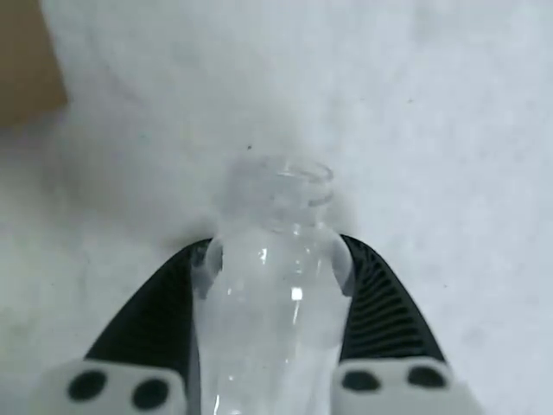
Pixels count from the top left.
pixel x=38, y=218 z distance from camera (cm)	14.0
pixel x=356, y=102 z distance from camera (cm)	12.6
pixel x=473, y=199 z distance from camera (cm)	14.1
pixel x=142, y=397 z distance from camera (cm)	7.1
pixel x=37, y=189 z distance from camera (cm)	13.5
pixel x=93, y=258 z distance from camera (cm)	14.6
